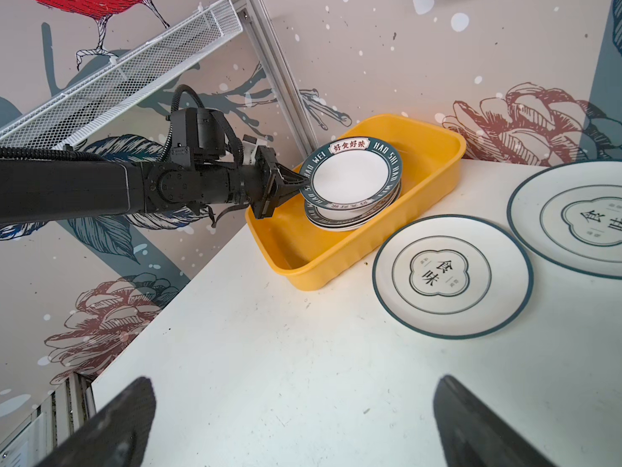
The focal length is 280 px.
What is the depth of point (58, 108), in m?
0.432
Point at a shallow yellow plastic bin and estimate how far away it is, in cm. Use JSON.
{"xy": [435, 156], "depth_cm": 48.8}
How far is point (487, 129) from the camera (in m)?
0.464
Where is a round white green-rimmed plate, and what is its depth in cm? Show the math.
Position in the image: (452, 269)
Opposite edges: (452, 214), (452, 338)
Apparent size = 338 - 214 = 124 px
Real size ~ 17.0 cm
Distance = focal length * real size / apparent size = 280 * 17.0 / 124 = 38.4 cm
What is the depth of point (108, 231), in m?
0.550
